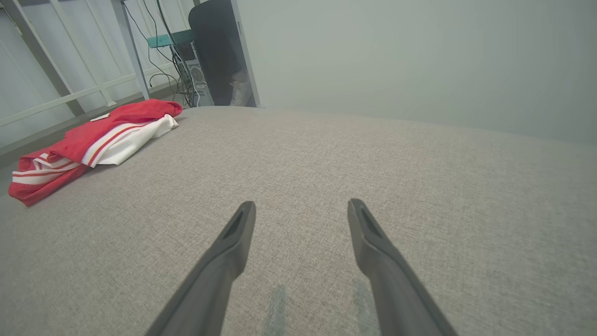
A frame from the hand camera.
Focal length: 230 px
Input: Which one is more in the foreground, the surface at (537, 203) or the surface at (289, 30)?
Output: The surface at (537, 203)
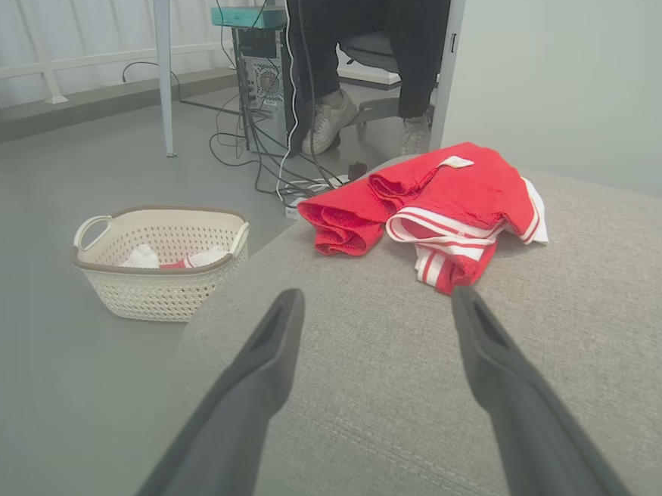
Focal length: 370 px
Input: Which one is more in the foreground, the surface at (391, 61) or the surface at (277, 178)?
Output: The surface at (391, 61)
